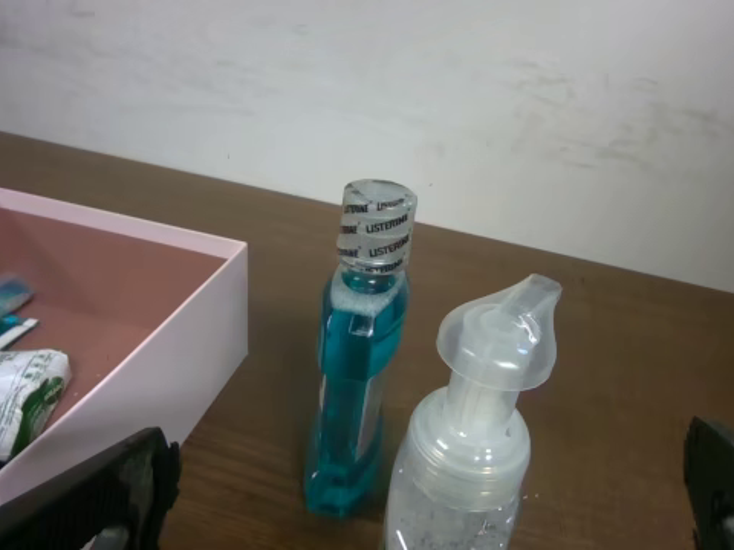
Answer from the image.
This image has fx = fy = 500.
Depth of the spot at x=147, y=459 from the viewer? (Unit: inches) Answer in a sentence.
That's 3.5 inches.
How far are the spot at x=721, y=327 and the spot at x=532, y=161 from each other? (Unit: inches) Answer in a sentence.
The distance is about 10.8 inches.
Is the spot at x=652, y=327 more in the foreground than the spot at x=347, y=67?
yes
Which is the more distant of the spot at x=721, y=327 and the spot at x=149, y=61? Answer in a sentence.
The spot at x=149, y=61 is the more distant one.
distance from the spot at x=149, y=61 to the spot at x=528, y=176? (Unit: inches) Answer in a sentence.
They're about 19.1 inches apart.
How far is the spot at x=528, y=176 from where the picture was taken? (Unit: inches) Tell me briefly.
About 22.7 inches.
